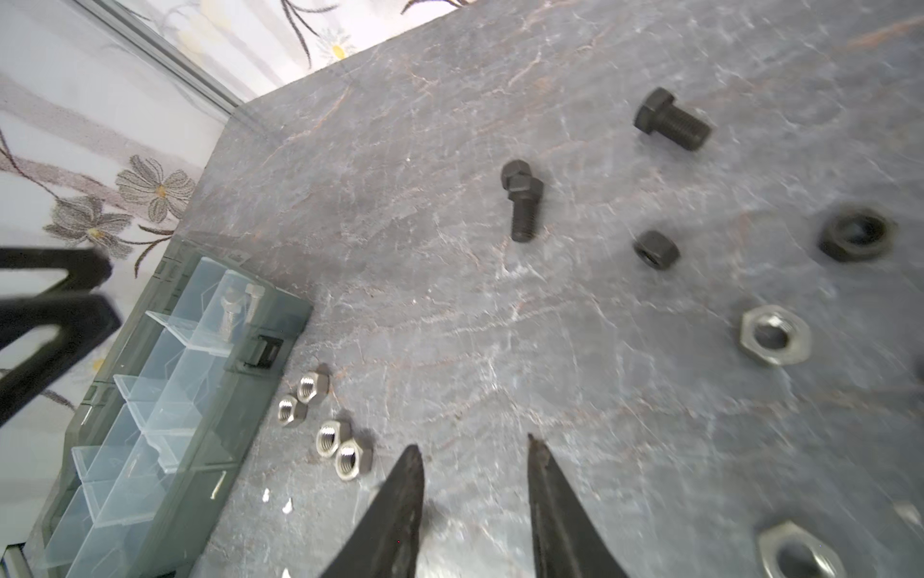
<question>Lateral offset, tool tip to the dark grey plastic organiser tray at 230,440?</question>
<answer>The TCP must translate sideways to align with the dark grey plastic organiser tray at 230,440, by 207 millimeters to the left.</answer>
<question>how far forward must the claw go to be level with the dark grey plastic organiser tray at 230,440</question>
<answer>The approach-axis offset between the TCP and the dark grey plastic organiser tray at 230,440 is 132 millimeters.</answer>
